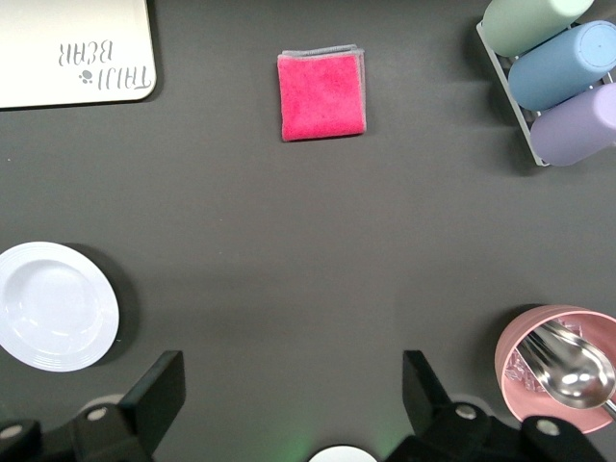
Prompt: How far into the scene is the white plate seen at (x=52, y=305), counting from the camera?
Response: It's about 61.3 centimeters away.

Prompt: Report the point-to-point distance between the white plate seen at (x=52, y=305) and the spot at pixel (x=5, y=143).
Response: Roughly 26.5 centimeters in a straight line.

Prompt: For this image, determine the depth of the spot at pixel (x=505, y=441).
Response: The camera is 10.0 centimeters from the spot at pixel (x=505, y=441).

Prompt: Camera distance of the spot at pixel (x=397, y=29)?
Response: It's 52.5 centimeters away.

